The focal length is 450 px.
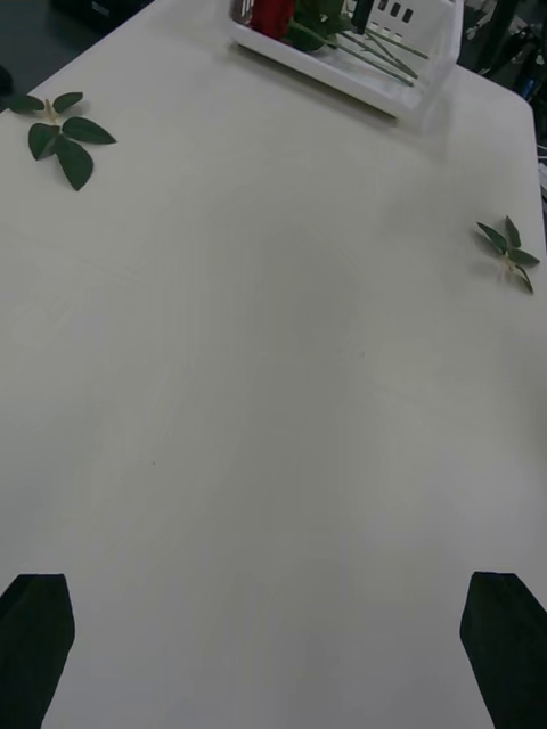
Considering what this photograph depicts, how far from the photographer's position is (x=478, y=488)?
426mm

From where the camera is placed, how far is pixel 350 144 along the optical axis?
66.8cm

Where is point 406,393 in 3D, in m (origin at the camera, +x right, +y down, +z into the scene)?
(0.139, 0.030, 0.460)

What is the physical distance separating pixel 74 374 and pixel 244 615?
0.761 feet

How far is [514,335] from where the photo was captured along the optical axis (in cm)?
55.3

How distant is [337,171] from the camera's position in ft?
2.05

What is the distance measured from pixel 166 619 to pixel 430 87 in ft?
2.59

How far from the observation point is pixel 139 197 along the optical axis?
495 mm

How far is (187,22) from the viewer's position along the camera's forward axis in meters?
0.72

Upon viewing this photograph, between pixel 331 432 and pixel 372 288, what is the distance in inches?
7.79

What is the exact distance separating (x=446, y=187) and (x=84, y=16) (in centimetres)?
209.3

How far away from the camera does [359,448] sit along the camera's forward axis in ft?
1.35

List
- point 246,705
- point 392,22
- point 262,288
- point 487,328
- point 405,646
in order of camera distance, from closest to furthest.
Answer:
point 246,705
point 405,646
point 262,288
point 487,328
point 392,22

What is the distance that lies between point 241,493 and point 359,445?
122 millimetres

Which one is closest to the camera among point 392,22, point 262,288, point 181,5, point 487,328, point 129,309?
point 129,309

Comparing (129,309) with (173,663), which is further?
(129,309)

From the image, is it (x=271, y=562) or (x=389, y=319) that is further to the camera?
(x=389, y=319)

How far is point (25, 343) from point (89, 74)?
0.42 metres

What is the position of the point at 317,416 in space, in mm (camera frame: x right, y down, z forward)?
(43, 48, 417)

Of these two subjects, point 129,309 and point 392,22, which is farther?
point 392,22

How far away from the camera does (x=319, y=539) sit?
36.1cm

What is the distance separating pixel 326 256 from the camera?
1.736ft

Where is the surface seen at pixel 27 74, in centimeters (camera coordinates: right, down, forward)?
(-95.0, -113.7, 172.7)
